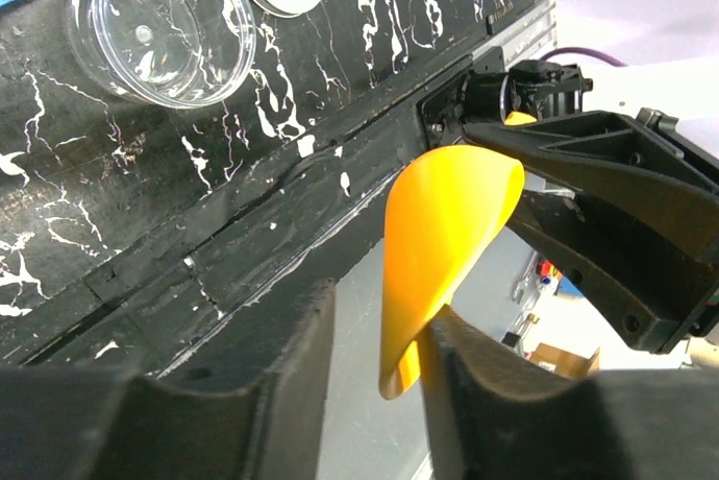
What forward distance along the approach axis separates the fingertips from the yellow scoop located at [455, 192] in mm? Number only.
10
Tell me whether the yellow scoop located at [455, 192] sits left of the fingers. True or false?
False.
